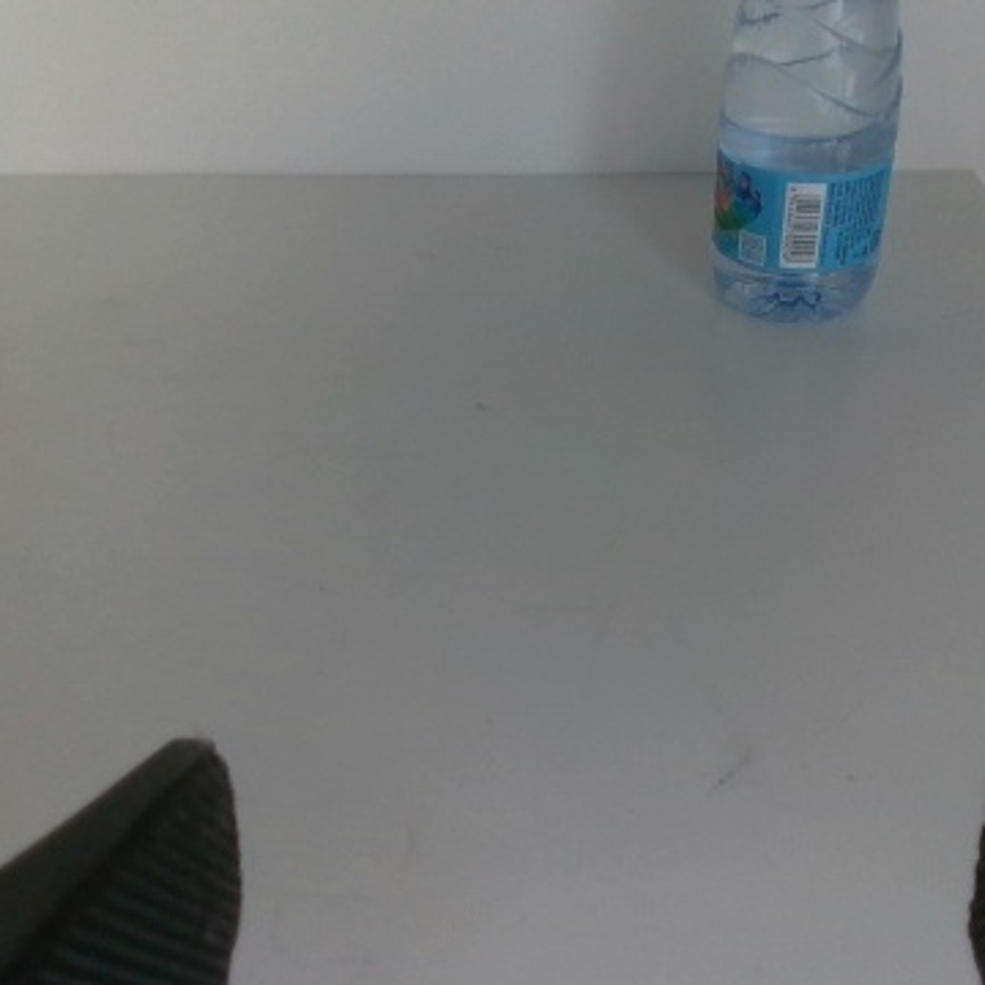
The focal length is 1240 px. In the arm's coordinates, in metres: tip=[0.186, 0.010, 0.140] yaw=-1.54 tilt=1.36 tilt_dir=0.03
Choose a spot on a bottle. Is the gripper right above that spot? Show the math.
Bottle: pixel (811, 77)
Going straight down, the gripper lands: below the image
Error right in the image ≈ 0.084 m
Error up in the image ≈ 0.354 m
Image right, in the arm's axes = (cos(yaw), sin(yaw)) = (cos(-1.54), sin(-1.54)) = (0.031, -1.000)
Image up, in the arm's axes = (-sin(yaw), cos(yaw)) = (1.000, 0.031)
Move = error right × image right + error up × image up = 0.084 × (0.031, -1.000) + 0.354 × (1.000, 0.031) = (0.357, -0.073) m
Target = tip + move = (0.186, 0.010) + (0.357, -0.073) = (0.543, -0.063) m
Length of the move = √(0.357² + (-0.073)²) = 0.364 m
Lined up (within 0.02 m)? 0.364 ≥ 0.02, so no
